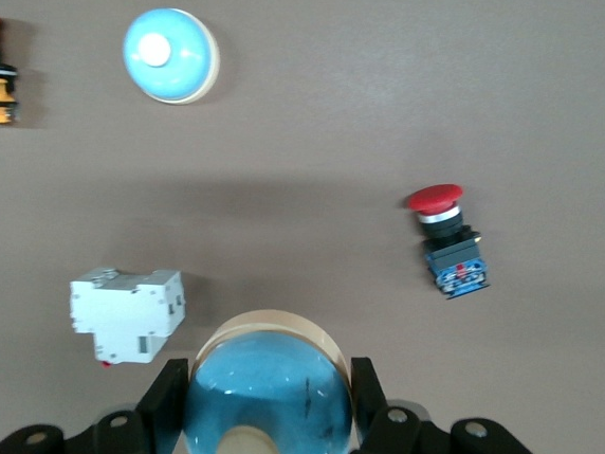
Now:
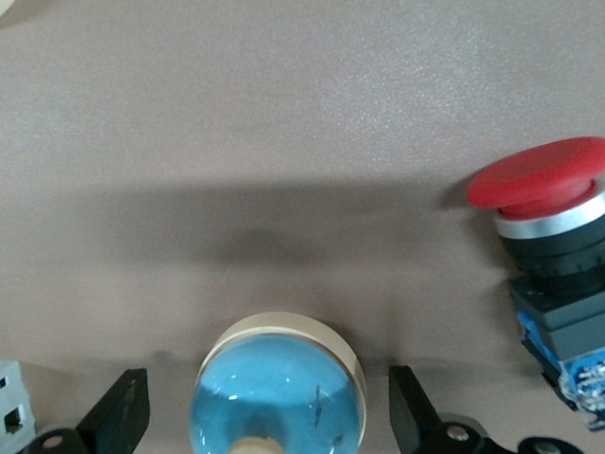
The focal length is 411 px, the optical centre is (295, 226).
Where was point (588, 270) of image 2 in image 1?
[449, 236]
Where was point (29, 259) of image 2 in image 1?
[192, 219]
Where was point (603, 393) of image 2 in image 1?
[451, 284]
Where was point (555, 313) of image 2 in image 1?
[436, 252]
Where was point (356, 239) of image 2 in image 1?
[359, 219]
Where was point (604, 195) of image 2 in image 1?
[457, 207]
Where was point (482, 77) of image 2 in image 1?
[419, 153]
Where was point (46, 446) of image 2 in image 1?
on the gripper
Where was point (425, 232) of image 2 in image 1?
[389, 217]
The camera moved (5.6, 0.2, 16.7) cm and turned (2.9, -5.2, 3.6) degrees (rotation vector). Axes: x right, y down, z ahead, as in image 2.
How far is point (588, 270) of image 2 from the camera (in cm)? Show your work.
Same point in image 1: (449, 236)
Lens distortion: small
Without the rotation = (449, 236) rotated by (-2.9, 5.2, -3.6) degrees = (495, 246)
Shift in x = 495 − 588 = -93 px
Pixels from centre = 495 − 295 = 200 px
Depth = (focal length × move right − pixels from centre × move ahead) / shift = (411 × 5.6 − 200 × 16.7) / (-93) = (2301.6 − 3340) / (-93) = -1038.4 / (-93) = 11.2 cm
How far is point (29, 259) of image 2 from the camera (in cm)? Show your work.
Same point in image 1: (192, 219)
Lens distortion: small
Without the rotation = (192, 219) rotated by (-2.9, 5.2, -3.6) degrees = (231, 245)
Shift in x = 231 − 29 = 202 px
Pixels from centre = 231 − 295 = -64 px
Depth = (focal length × move right − pixels from centre × move ahead) / shift = (411 × 5.6 − (-64) × 16.7) / 202 = (2301.6 − (-1068.8)) / 202 = 3370.4 / 202 = 16.7 cm
